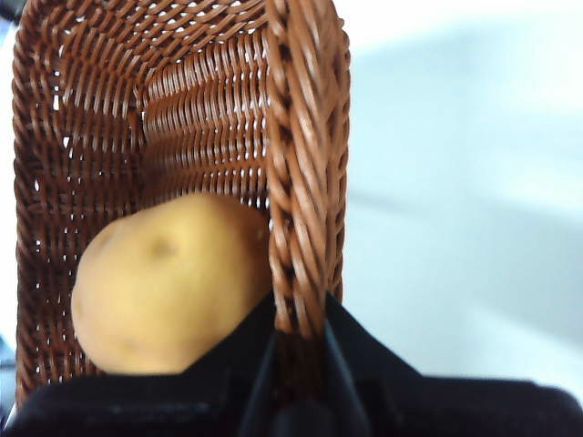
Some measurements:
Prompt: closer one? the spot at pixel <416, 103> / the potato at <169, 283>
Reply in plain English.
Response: Comparing how far the spot at pixel <416, 103> and the potato at <169, 283> are from the camera, the nearer is the potato at <169, 283>.

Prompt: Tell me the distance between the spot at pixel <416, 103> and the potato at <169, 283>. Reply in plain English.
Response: Straight-line distance, the spot at pixel <416, 103> to the potato at <169, 283>: 24.5 cm.

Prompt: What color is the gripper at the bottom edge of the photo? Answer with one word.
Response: Black

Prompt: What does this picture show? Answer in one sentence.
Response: A potato lies inside a brown woven basket, with a gripper at the bottom edge and a pale, blurry surface to the right.

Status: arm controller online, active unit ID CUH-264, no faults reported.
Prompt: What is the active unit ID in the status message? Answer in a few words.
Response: CUH-264

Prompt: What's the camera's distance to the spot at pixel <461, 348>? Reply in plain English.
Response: The image puts the spot at pixel <461, 348> at a depth of 26.0 cm.

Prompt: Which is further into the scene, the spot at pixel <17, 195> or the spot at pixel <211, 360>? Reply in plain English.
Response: Ranking the spot at pixel <17, 195> and the spot at pixel <211, 360> by depth, the farther comes out as the spot at pixel <17, 195>.

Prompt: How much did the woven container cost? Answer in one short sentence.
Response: I can't tell its price from the photo.

